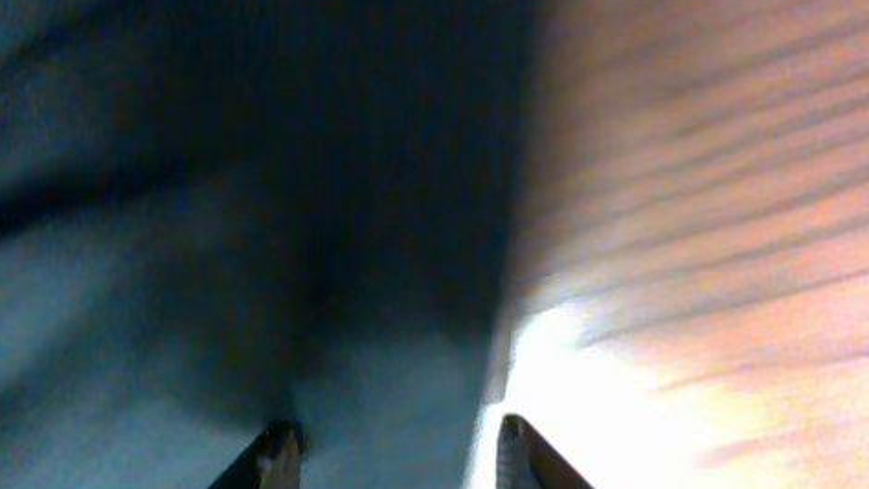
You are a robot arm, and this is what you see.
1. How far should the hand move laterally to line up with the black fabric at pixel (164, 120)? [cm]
3.3cm left
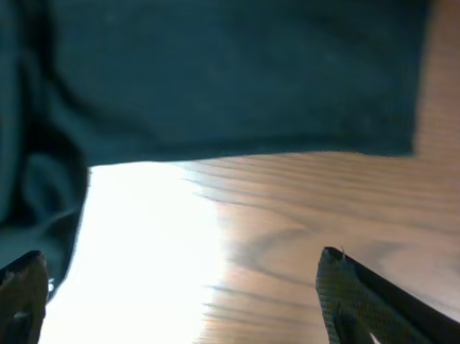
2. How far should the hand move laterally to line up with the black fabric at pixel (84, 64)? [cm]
6.8cm left
